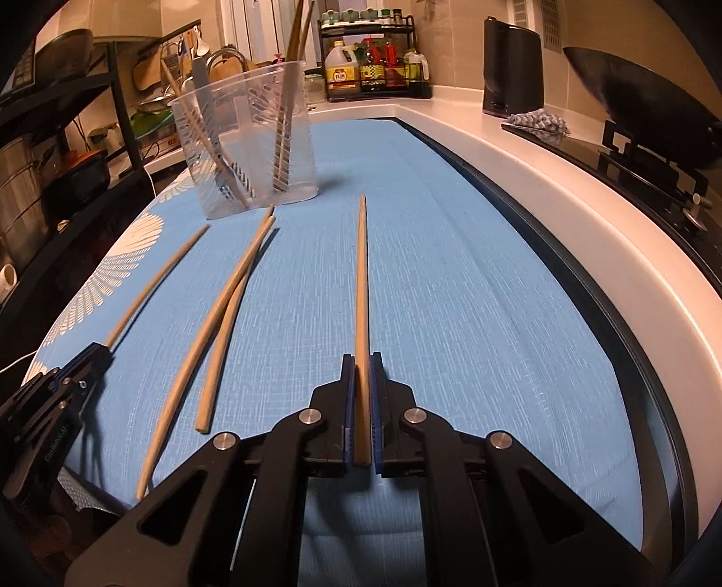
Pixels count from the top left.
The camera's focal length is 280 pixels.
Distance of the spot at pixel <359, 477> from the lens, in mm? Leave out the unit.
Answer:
93
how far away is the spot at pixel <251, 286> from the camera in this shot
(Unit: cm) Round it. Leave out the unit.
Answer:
19
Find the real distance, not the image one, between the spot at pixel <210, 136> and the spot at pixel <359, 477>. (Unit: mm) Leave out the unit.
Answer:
315
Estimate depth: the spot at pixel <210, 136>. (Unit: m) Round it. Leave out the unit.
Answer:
0.22
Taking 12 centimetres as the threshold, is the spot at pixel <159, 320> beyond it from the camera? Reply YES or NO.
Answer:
YES.
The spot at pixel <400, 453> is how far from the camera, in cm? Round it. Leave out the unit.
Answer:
7
